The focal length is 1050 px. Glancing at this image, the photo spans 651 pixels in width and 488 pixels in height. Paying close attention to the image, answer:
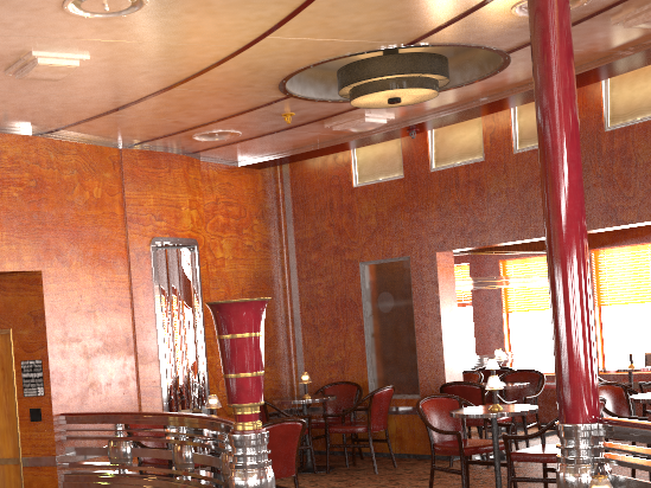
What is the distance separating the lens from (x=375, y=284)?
436 inches

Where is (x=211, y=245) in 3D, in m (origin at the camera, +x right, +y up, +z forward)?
(-1.14, -0.02, 10.55)

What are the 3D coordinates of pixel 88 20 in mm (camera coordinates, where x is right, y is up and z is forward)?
(-1301, 1224, 5786)

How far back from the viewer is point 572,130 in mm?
5498

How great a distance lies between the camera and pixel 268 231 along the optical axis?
11.5 meters

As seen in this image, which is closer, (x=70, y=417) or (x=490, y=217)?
(x=70, y=417)

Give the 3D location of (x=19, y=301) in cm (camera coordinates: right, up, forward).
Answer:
(-251, -46, 844)

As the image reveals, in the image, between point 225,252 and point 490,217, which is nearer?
point 490,217

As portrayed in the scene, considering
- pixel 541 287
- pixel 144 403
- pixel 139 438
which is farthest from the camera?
pixel 541 287

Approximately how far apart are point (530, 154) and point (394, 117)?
1.28 m

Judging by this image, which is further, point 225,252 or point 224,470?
point 225,252

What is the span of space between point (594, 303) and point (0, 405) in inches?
275

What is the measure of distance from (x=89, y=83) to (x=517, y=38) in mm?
2856

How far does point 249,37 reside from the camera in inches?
254

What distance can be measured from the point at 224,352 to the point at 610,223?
4.24 metres

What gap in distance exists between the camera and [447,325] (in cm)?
1051

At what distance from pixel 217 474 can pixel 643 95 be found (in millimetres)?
4538

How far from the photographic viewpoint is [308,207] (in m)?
11.6

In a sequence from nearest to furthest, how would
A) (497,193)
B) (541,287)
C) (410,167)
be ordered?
(497,193) < (410,167) < (541,287)

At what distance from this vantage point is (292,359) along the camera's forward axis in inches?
459

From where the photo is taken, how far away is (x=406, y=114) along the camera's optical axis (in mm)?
9401

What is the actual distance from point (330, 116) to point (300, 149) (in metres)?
1.52

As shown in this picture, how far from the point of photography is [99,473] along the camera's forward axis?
26.8 ft
